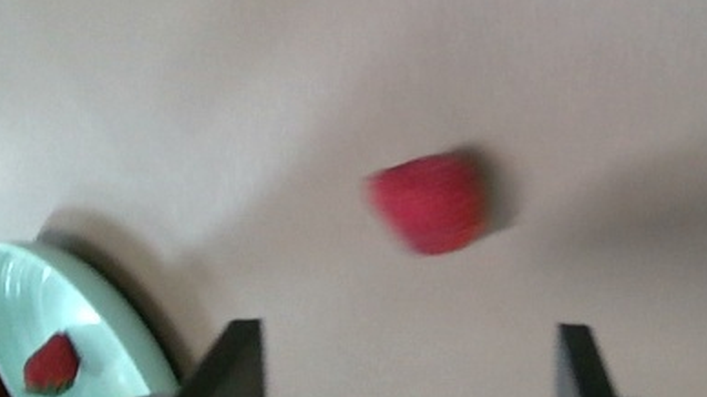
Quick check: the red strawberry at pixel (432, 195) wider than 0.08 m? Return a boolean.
false
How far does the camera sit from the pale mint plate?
That's 0.442 m.
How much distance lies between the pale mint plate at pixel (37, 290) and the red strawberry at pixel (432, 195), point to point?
~0.350 m
